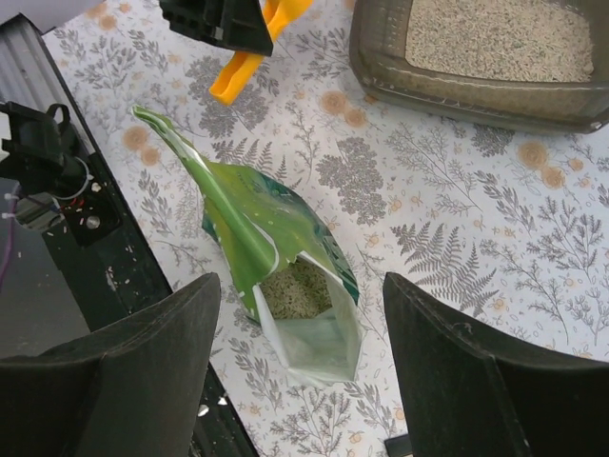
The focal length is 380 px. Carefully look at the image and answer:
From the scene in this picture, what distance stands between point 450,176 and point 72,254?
54.7 cm

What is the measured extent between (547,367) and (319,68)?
57.9cm

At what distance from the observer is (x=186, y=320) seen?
0.354 feet

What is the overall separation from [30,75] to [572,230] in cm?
84.8

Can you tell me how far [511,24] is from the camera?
54.1 cm

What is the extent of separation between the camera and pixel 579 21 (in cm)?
53.6

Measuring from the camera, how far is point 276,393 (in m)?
0.47

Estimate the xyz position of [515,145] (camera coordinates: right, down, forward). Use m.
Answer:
(0.295, -0.123, 0.520)

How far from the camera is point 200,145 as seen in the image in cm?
55.4

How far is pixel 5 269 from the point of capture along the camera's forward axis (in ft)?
1.76

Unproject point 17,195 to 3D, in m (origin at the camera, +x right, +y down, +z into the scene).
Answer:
(-0.434, -0.056, 0.558)

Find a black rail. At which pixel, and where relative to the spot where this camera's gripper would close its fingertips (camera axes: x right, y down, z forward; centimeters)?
(76, 209), offset (-33.2, -5.2, 39.2)

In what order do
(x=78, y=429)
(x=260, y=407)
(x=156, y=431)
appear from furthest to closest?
(x=260, y=407) > (x=156, y=431) > (x=78, y=429)

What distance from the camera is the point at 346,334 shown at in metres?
0.30

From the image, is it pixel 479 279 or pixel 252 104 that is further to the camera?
pixel 252 104

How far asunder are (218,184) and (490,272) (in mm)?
406

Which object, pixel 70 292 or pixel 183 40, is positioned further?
pixel 183 40

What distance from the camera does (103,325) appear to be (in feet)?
1.67
